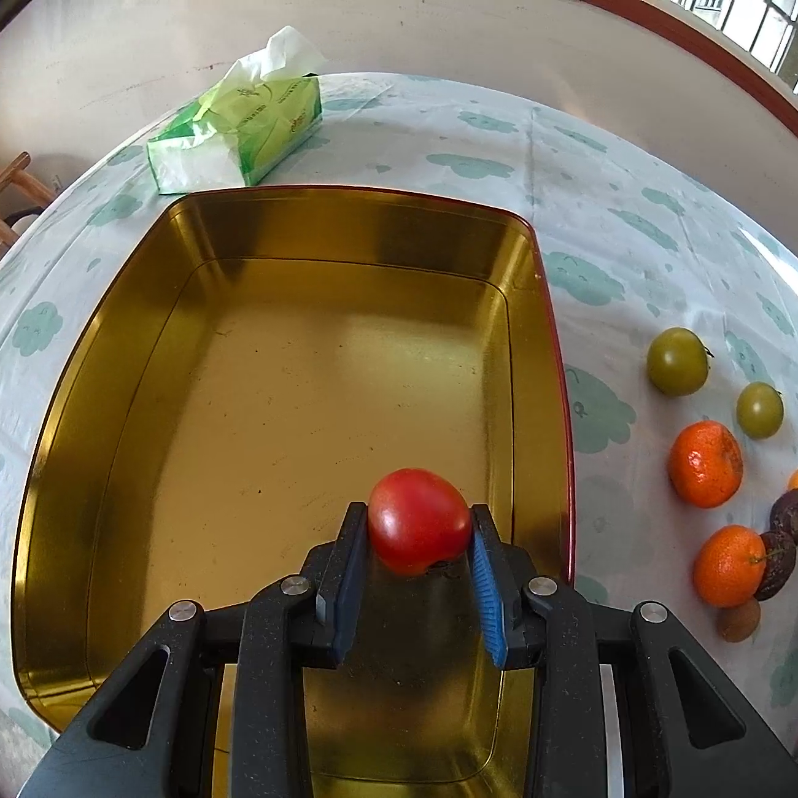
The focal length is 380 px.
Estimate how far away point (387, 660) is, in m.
0.115
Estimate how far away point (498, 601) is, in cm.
7.4
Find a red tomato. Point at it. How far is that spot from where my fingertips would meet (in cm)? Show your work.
Where the fingertips would meet: at (416, 514), depth ≈ 13.1 cm
Red tomato: at (420, 525), depth ≈ 10.1 cm
Ahead = object depth - fingertip depth = 10.1 - 13.1 = -3.0 cm
Right of the fingertips ≈ 0.1 cm
Down from the fingertips ≈ -0.5 cm
Total distance = √(ahead² + right² + down²) = √((-3.0)² + 0.1² + (-0.5)²) = 3.0 cm
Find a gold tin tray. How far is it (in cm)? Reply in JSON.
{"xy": [283, 347], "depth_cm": 16.2}
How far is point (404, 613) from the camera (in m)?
0.123
